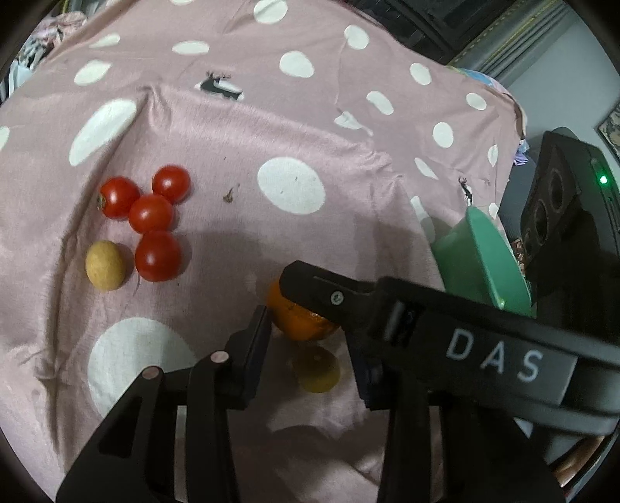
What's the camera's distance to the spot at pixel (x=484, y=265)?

15.4cm

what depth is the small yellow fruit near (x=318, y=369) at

11.5cm

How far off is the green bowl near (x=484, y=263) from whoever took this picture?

15.5cm

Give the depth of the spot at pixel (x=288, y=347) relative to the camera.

13.4cm

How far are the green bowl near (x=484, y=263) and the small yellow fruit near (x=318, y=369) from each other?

15.1cm

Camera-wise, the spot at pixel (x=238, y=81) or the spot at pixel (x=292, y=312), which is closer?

The spot at pixel (x=292, y=312)

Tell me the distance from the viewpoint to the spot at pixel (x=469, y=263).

17.2cm

